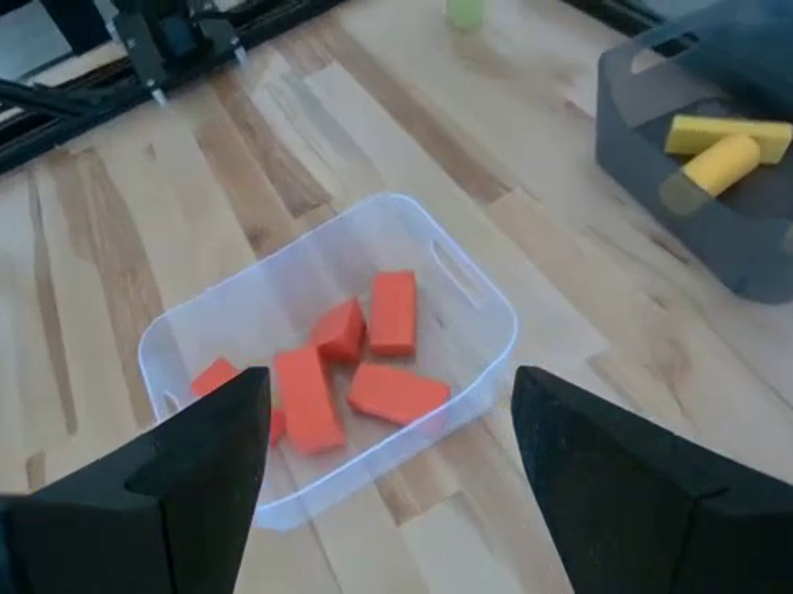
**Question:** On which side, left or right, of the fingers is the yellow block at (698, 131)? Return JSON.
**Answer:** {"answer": "right"}

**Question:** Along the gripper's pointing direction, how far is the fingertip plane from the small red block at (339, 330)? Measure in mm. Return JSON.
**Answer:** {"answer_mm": 227}

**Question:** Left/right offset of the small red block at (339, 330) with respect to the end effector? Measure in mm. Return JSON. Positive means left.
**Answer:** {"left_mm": 14}

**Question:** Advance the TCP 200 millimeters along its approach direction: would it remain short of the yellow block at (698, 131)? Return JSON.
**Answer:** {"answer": true}

